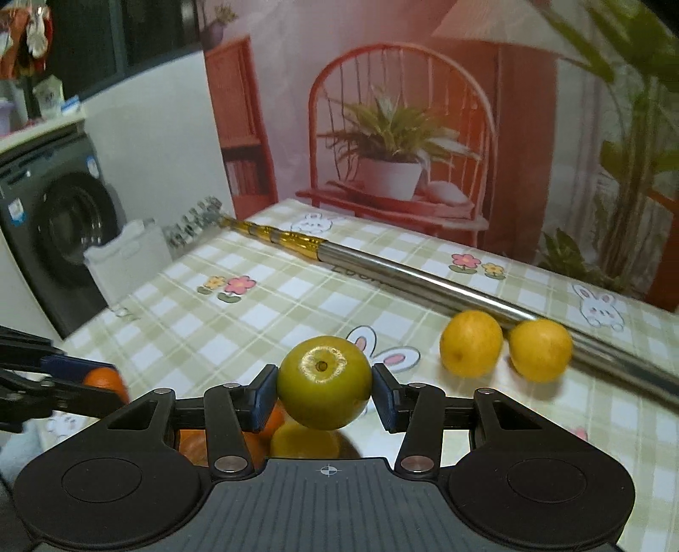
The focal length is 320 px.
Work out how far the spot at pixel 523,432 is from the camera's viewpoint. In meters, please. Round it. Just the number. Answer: 0.06
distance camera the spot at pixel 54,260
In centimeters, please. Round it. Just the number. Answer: 88
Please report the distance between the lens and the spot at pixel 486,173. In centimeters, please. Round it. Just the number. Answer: 52
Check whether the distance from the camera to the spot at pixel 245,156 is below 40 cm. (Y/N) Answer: N.
